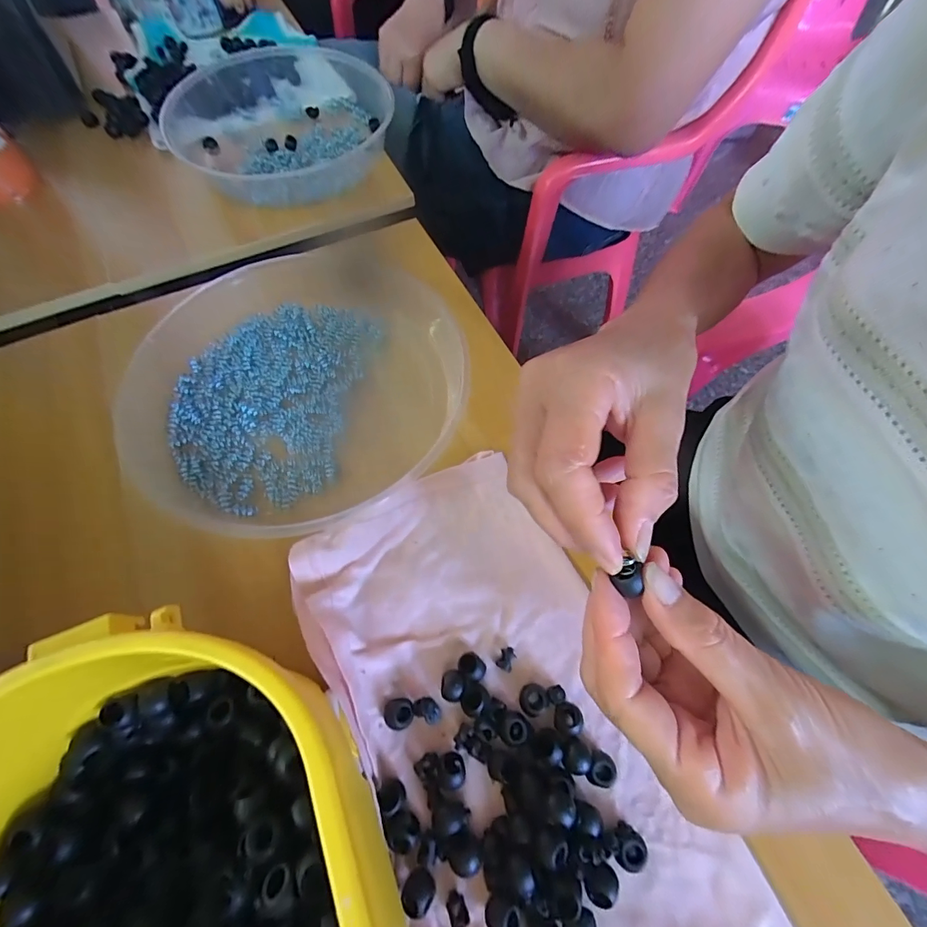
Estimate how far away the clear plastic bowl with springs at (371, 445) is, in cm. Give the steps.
Endpoints: (117, 392), (467, 392)
Physical span ≈ 26.0 cm
Apparent span = 467 - 117 = 350 px
Focal length ≈ 420 px
Depth = focal length * physical span / apparent span = 420 * 26.0 / 350 = 31.2 cm
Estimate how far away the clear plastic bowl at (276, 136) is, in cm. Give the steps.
Endpoints: (158, 119), (392, 119)
Physical span ≈ 24.8 cm
Apparent span = 392 - 158 = 234 px
Depth = focal length * physical span / apparent span = 420 * 24.8 / 234 = 44.5 cm
